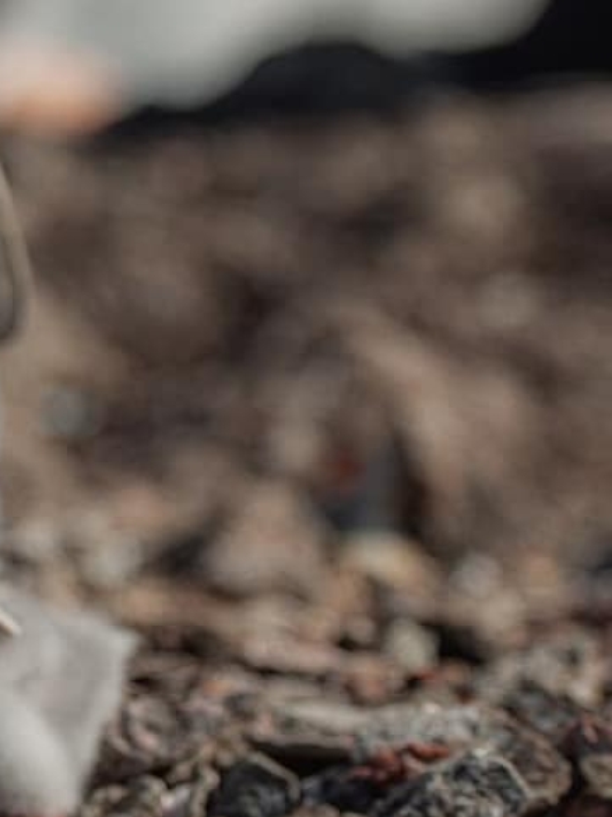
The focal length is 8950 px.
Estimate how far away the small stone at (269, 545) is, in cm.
244.8
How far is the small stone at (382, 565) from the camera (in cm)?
249.7
